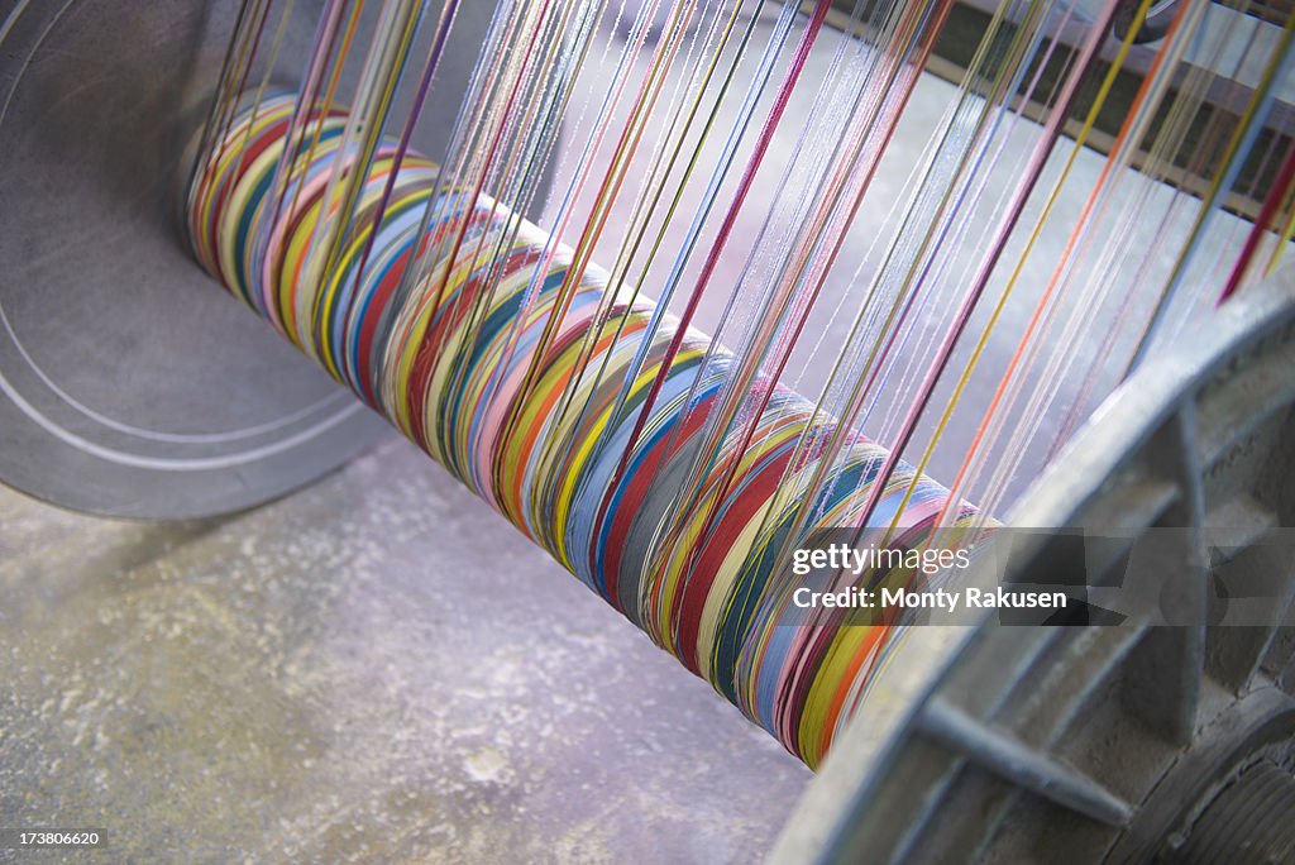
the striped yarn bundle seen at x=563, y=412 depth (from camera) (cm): 186
